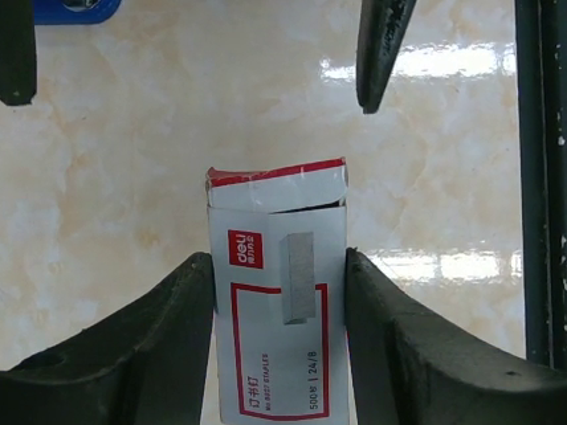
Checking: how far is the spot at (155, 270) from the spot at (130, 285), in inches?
Approximately 0.7 in.
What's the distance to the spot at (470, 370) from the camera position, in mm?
Approximately 69 mm.
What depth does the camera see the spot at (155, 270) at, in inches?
Approximately 11.6 in.
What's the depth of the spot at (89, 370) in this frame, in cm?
Approximately 6.9 cm.
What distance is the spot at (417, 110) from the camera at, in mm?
Approximately 286 mm.
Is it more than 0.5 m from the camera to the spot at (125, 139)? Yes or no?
No.
